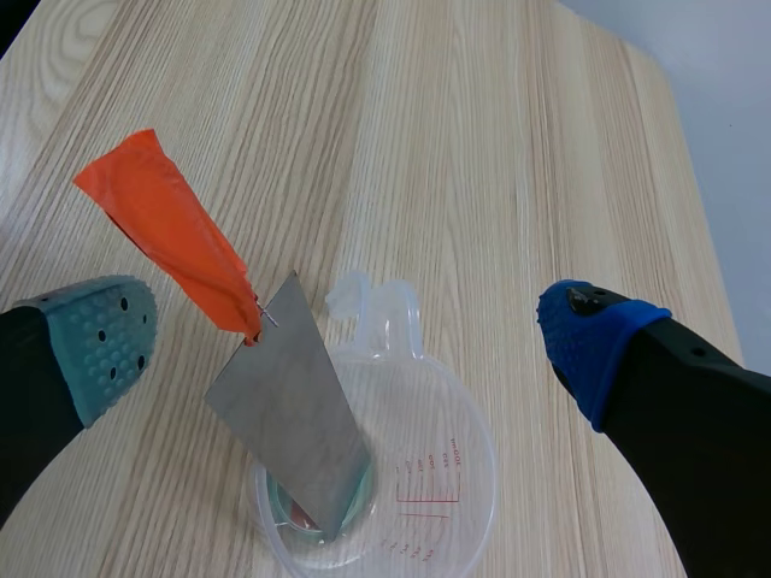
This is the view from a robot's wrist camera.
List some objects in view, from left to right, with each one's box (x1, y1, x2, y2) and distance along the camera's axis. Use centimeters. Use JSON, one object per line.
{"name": "metal spatula with orange handle", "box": [75, 130, 370, 539], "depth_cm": 14.7}
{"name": "clear plastic measuring cup", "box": [253, 272, 498, 578], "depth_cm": 20.5}

